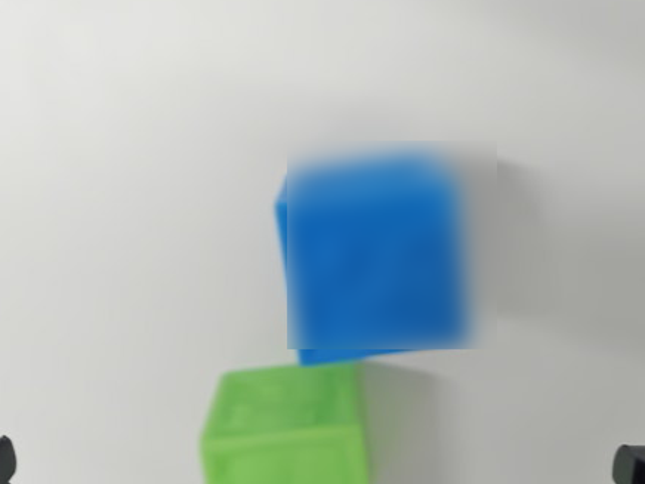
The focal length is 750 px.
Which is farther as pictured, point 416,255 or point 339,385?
point 339,385

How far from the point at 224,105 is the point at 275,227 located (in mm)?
47

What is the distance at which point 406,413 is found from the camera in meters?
0.293

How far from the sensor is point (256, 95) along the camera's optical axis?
0.266m

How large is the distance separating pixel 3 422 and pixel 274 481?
121 mm

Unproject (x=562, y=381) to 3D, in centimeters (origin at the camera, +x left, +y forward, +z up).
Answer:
(-9.3, 28.8, -5.4)

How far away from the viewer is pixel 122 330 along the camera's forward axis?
0.287 m

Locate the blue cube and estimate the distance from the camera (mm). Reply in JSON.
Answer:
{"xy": [373, 255], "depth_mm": 229}

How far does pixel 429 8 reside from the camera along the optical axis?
25.8 cm

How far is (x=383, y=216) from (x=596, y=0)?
109 mm

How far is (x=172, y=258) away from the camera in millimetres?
280

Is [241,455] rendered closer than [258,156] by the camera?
Yes

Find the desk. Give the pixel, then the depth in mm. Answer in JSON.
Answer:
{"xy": [22, 130], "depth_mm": 270}

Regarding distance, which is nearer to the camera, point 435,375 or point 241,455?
point 241,455

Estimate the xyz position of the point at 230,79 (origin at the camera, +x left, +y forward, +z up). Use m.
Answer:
(0.032, 0.265, 0.057)

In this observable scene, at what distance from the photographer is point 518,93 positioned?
26.4cm

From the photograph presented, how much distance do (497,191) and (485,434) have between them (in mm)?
97

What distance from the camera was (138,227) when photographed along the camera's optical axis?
0.910 feet

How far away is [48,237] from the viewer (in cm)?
27.9
